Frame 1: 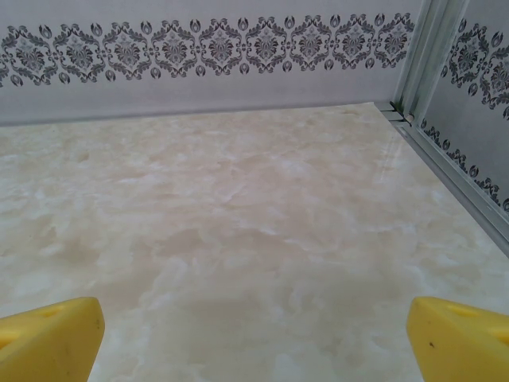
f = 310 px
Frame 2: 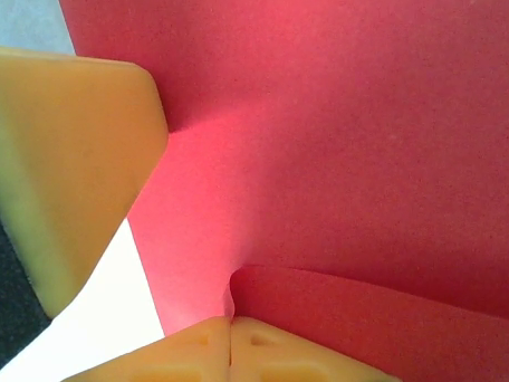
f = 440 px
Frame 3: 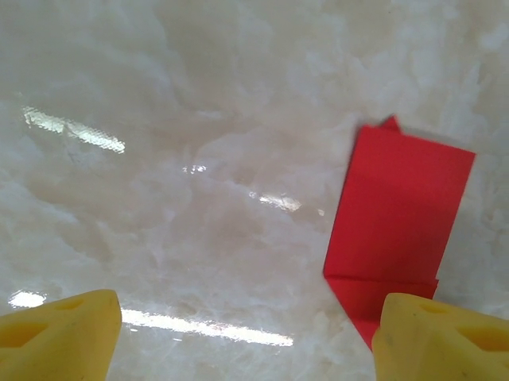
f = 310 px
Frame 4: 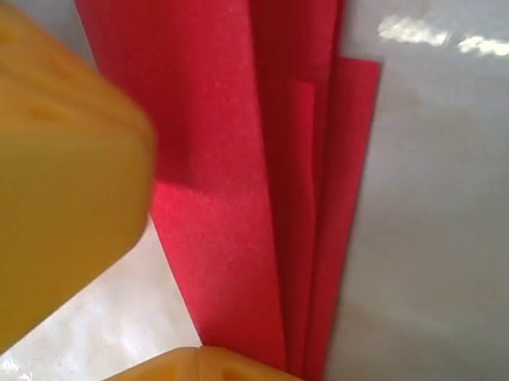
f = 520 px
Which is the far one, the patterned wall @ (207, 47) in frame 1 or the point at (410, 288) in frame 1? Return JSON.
{"result": "patterned wall @ (207, 47) in frame 1"}

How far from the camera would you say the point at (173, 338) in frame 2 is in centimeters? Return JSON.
{"result_cm": 7.9}

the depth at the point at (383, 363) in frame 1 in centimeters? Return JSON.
{"result_cm": 18.4}

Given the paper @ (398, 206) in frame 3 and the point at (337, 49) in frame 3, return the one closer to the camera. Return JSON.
{"result": "point at (337, 49) in frame 3"}

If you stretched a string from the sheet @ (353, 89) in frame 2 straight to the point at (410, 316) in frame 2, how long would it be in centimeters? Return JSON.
{"result_cm": 3.5}

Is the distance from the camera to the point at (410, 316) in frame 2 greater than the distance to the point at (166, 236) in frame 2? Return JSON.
{"result": false}

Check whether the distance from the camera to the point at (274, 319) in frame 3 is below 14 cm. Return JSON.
{"result": false}

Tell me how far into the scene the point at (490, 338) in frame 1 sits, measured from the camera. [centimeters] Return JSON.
{"result_cm": 6.6}

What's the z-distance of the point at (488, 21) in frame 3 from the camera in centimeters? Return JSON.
{"result_cm": 20.0}

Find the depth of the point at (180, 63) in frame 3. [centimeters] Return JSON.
{"result_cm": 15.2}

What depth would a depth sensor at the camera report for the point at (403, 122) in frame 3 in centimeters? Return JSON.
{"result_cm": 19.5}

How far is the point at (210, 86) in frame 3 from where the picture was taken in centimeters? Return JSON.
{"result_cm": 15.8}

